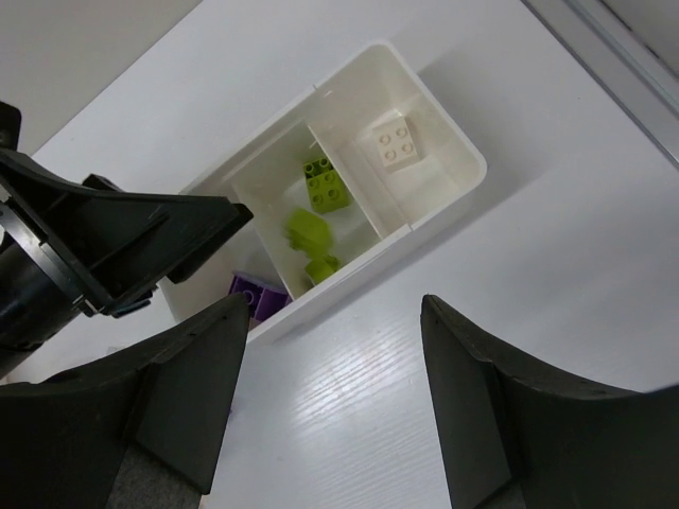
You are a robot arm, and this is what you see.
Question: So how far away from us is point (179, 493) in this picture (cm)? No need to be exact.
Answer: Estimated at 9 centimetres.

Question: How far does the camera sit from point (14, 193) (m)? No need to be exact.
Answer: I'd say 0.21 metres.

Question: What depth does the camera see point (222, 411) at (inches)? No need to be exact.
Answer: Point (222, 411) sits about 5 inches away.

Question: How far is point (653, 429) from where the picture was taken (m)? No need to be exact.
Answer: The camera is 0.04 metres from point (653, 429).

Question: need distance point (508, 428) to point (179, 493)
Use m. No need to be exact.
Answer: Close to 0.07 metres.

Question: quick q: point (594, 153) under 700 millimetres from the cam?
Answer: Yes.

